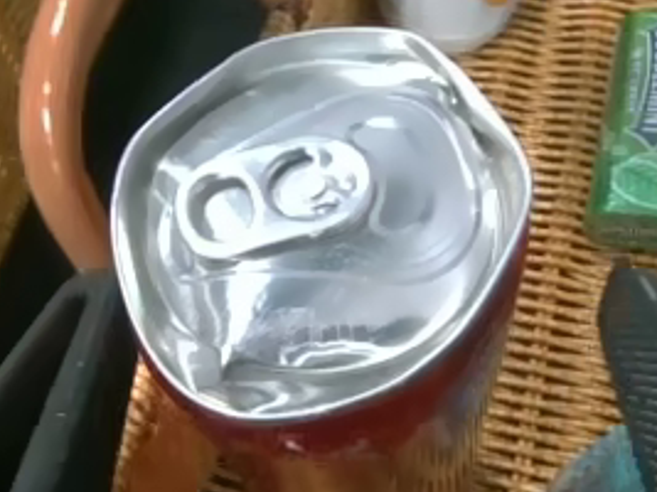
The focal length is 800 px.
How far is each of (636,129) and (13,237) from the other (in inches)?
8.55

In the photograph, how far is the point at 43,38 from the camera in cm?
16.7

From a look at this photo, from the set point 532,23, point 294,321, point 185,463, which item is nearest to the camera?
point 294,321

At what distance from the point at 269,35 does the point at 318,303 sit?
6.21 inches

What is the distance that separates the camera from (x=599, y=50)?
0.305 meters

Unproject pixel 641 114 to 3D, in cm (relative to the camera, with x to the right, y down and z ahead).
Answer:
(10.0, -4.2, 26.3)

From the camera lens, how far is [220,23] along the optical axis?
33.3 centimetres

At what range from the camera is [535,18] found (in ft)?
1.033

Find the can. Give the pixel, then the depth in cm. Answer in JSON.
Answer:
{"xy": [316, 271], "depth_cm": 9.5}

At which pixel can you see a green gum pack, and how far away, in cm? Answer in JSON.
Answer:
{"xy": [653, 124], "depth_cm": 26.0}

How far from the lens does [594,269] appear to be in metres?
0.262

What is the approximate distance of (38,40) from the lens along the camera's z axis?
167 mm

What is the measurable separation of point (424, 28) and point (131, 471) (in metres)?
0.191

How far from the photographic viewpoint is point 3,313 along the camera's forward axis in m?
0.276

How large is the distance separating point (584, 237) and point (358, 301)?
0.629ft

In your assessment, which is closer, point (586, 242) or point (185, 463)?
point (185, 463)

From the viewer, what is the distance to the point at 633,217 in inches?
9.75

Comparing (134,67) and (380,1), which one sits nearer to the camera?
(380,1)

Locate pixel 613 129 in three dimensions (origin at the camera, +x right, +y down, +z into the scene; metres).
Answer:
(0.092, -0.037, 0.263)
